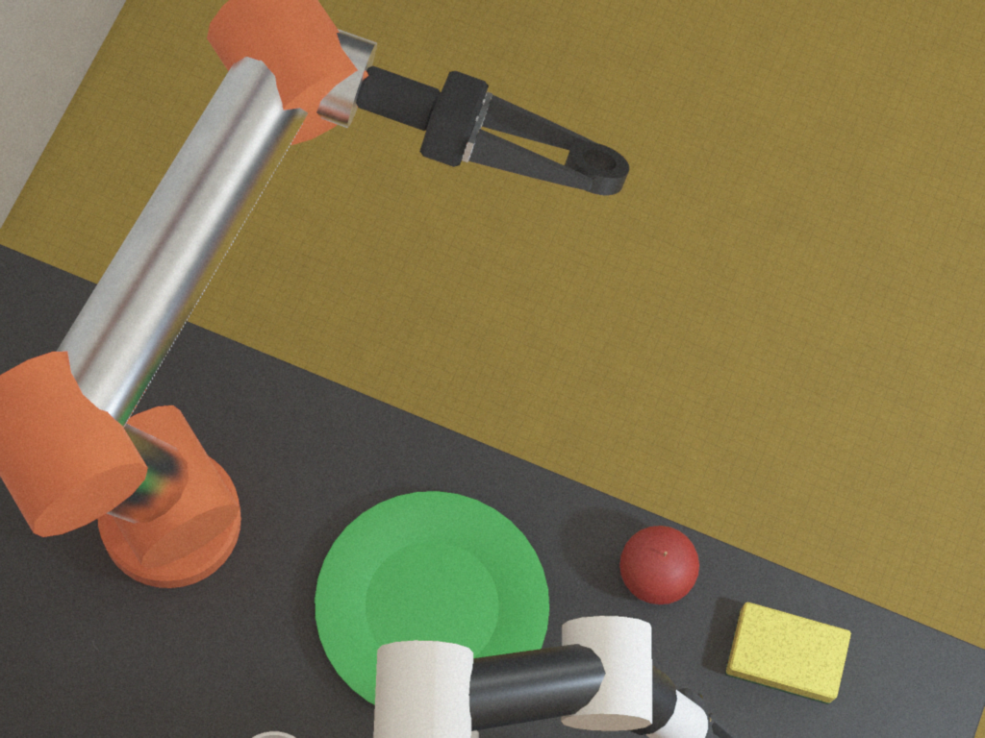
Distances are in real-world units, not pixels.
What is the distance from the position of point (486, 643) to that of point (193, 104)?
1330 mm

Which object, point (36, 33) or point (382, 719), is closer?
point (382, 719)

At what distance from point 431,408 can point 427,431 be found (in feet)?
2.784

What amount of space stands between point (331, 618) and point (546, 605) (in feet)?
0.692

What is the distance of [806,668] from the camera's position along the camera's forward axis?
2.046m

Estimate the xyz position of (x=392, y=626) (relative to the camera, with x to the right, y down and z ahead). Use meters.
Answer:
(-0.097, 0.252, 2.065)

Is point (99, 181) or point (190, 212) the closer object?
point (190, 212)

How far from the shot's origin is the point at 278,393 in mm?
2145

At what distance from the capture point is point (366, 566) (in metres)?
2.081

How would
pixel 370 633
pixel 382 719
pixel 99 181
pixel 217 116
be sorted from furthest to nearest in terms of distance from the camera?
pixel 99 181, pixel 370 633, pixel 217 116, pixel 382 719

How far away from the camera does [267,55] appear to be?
1.856 meters

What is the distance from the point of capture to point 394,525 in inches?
82.42

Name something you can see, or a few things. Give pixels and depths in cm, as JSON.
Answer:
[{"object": "plate", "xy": [428, 583], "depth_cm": 208.2}]

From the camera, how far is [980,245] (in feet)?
10.262

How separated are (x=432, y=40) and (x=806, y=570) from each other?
0.973 metres

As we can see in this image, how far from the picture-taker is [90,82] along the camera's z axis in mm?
3134

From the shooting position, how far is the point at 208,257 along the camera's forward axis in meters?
1.796

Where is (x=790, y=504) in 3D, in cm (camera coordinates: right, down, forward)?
(41.9, 19.0, 297.1)
